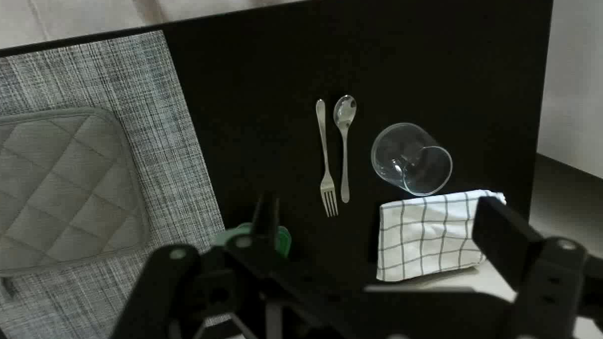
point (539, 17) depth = 53.5 centimetres.
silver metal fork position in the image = (327, 187)
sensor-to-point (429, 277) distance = 68.7 centimetres.
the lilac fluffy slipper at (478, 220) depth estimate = Not in view.
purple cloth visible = No.
